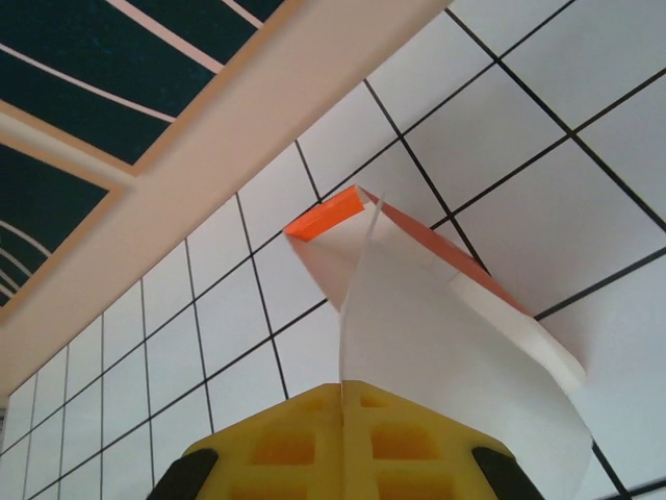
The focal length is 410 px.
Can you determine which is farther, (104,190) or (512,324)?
(104,190)

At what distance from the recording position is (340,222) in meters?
0.222

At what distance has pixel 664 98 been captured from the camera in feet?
0.853

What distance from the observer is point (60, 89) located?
0.358 meters

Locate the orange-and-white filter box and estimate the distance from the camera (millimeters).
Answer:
[331,216], 222 millimeters

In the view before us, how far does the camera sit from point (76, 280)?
1.793ft

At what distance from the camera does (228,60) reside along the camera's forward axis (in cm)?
38.3

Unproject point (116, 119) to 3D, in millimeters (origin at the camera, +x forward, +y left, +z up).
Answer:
(393, 209, 130)

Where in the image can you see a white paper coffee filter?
[447,355]

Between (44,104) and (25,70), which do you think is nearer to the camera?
(25,70)

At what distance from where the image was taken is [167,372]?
47.4 centimetres

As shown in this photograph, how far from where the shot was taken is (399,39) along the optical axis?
41.4cm

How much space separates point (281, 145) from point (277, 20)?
0.444ft

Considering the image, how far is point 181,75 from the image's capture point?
0.380 meters

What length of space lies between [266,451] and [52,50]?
0.396m

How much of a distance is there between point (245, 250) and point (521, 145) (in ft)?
0.966

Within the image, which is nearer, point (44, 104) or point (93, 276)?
point (44, 104)

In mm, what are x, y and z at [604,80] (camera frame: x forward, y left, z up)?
(285, -190, 122)

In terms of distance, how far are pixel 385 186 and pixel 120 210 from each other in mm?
316
